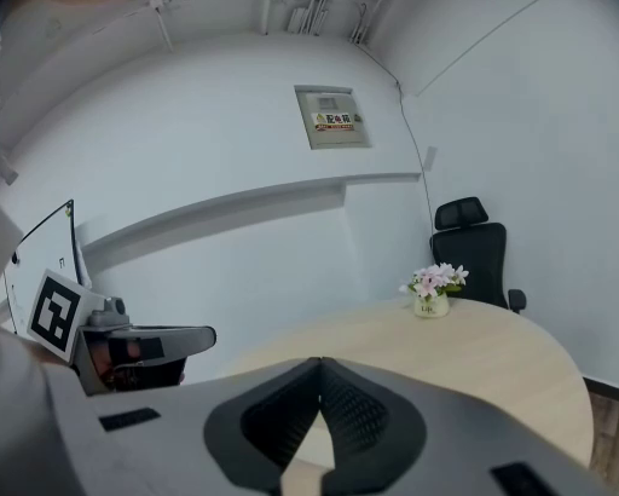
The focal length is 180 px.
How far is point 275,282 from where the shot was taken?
1.09 meters

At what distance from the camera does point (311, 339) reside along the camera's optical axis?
63.2cm

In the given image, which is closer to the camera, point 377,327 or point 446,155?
point 377,327

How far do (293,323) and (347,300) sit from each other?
15.63 inches

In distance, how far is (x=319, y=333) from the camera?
2.198 feet

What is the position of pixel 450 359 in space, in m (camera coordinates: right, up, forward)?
(0.330, -0.256, 0.309)

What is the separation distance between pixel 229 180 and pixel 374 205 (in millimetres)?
912

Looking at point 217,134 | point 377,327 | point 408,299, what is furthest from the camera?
point 217,134

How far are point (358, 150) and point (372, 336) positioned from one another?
1.15 meters

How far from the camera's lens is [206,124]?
94.8cm

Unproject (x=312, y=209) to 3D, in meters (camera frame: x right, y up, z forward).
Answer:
(0.019, 0.253, 1.204)

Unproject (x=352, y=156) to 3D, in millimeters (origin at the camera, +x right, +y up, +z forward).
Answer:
(276, 608, 1136)

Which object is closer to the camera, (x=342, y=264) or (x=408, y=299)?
(x=408, y=299)

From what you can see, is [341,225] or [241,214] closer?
[241,214]

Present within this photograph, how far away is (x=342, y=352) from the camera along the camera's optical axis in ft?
1.60

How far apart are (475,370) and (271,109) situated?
5.038ft

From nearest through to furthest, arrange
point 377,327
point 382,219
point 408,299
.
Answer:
point 377,327
point 408,299
point 382,219

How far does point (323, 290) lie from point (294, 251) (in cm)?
31.9

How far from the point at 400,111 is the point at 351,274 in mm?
1454

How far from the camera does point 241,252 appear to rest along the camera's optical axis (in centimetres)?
107.1

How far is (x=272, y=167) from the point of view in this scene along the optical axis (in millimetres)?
1011

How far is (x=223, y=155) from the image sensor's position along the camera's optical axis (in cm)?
95.4

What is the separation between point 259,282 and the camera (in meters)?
1.07
